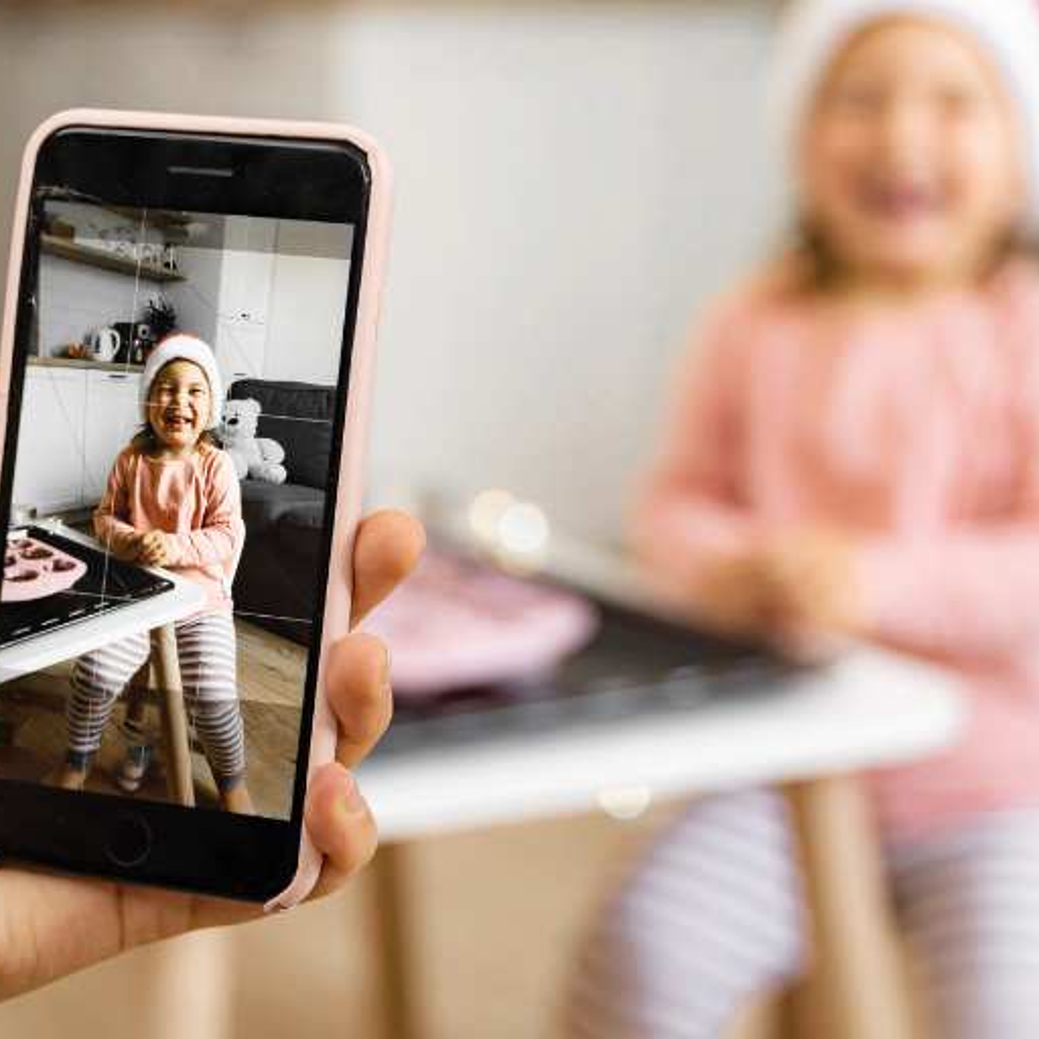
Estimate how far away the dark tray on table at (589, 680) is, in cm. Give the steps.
Opposite edges: (379, 741), (804, 672)
Actual span ~ 17.1 cm
Span in pixels = sqrt((804 - 379)**2 + (741 - 672)**2) = 431 px
Focal length ~ 1880 px
Distance = focal length * actual span / span in pixels = 1880 * 17.1 / 431 = 74.6 cm
